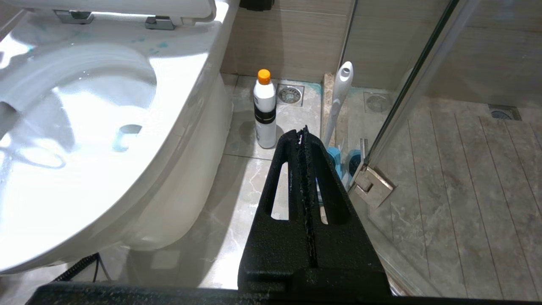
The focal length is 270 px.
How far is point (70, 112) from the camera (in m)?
0.590
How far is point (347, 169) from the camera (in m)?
0.598
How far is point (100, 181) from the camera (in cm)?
37.9
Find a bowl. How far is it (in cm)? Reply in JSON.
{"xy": [84, 140], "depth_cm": 60.4}
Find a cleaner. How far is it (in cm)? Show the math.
Pixel: (265, 110)
Endpoints: (254, 109), (276, 108)
Size in pixels = sqrt((276 - 254)**2 + (109 - 108)**2) = 22 px
True size ~ 6.1 cm
Distance = focal length * true size / size in pixels = 270 * 6.1 / 22 = 74.9 cm
